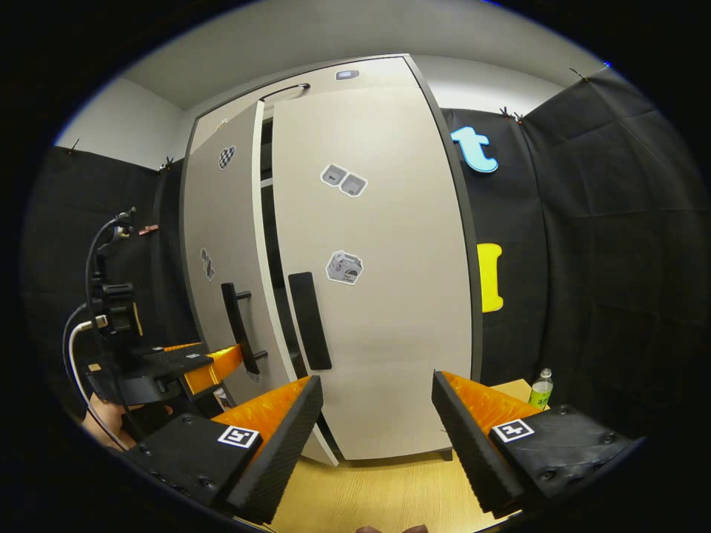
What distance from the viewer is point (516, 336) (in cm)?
86.4

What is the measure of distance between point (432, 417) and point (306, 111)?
65.5cm

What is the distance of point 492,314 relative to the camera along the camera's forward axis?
87.8 cm

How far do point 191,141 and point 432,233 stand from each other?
581 millimetres

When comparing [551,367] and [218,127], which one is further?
[551,367]

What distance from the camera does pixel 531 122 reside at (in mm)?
710

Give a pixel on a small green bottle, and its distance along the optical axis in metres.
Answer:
[541, 388], 0.416 metres

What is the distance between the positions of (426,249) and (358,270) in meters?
0.10

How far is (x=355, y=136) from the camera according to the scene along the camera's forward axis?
1.023ft

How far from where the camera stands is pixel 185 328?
903 mm

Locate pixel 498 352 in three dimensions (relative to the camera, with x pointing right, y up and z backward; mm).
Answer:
(653, -449, -881)

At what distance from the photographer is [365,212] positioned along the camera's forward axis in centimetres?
31.6

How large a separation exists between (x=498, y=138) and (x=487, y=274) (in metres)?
0.75

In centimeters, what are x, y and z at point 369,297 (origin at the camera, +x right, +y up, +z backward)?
(2.0, -4.9, -32.3)

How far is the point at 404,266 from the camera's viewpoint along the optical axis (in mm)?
314

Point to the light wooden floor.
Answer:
[375,488]

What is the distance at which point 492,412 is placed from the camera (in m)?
0.07

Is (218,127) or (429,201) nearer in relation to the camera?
(429,201)
